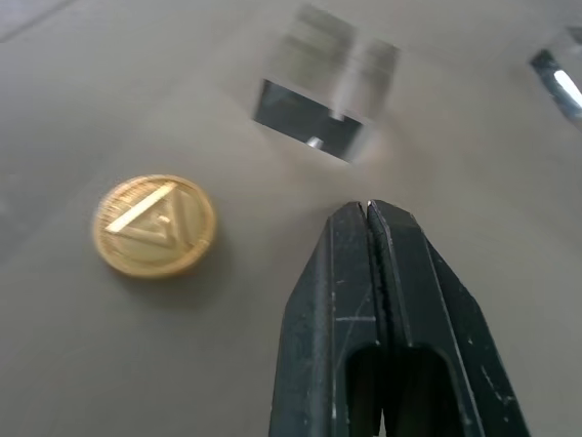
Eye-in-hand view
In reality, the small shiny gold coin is 0.028 meters wide.
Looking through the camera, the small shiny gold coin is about 0.096 meters away.
